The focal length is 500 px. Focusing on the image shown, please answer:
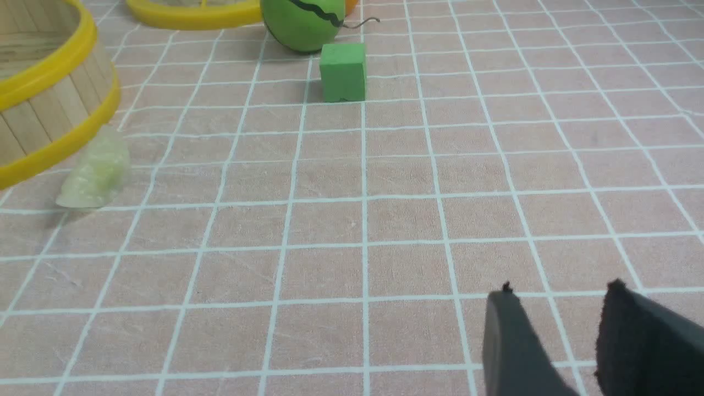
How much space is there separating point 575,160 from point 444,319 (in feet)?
0.547

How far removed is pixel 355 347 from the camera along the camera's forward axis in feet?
0.844

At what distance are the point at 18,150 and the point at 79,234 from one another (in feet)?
0.277

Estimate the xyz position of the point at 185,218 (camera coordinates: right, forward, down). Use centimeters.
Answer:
(-11.7, 33.1, 0.8)

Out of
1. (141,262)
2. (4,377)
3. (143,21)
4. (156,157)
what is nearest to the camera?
(4,377)

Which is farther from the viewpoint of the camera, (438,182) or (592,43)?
(592,43)

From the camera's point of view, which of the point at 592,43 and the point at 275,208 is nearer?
the point at 275,208

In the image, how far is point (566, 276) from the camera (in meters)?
0.284

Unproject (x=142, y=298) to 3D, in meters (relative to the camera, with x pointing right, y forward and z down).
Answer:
(-0.125, 0.285, 0.052)

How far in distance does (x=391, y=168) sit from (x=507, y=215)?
0.088 meters

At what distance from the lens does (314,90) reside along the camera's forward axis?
439mm

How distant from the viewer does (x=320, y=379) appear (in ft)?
0.804

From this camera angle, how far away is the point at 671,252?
293mm

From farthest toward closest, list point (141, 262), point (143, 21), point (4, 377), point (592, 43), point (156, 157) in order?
point (143, 21)
point (592, 43)
point (156, 157)
point (141, 262)
point (4, 377)

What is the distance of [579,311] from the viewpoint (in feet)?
0.876

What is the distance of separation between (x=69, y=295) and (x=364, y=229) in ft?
0.578

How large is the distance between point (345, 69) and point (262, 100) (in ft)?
0.264

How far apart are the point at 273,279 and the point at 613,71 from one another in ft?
1.139

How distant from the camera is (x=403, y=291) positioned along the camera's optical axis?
0.923 ft

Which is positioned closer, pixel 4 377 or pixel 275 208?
pixel 4 377

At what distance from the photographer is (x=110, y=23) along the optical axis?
55.6cm

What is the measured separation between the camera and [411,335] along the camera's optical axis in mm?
261

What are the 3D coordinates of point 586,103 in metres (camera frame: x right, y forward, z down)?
(0.181, 0.406, -0.084)
